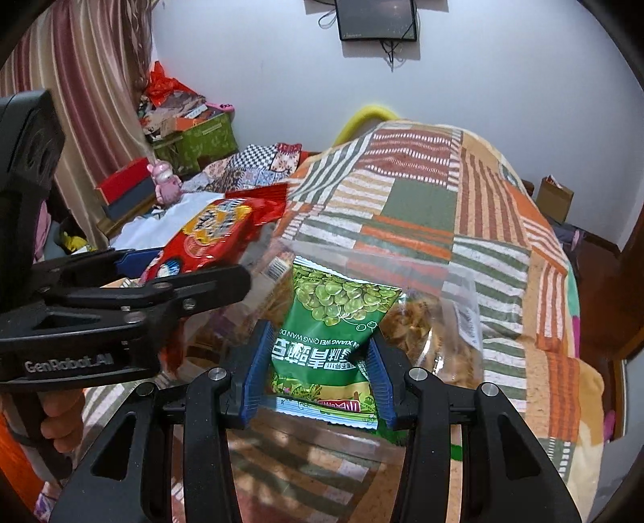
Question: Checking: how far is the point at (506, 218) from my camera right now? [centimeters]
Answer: Roughly 30.2 centimeters.

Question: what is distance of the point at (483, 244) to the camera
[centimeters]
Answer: 27.1 centimeters.

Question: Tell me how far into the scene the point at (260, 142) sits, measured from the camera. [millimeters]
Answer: Close to 1589 millimeters.

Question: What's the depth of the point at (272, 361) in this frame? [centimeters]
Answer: About 10.4 centimeters.

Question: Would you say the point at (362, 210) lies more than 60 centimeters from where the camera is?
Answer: No.

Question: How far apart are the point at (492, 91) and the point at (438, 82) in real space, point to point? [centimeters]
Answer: 30.8 centimeters

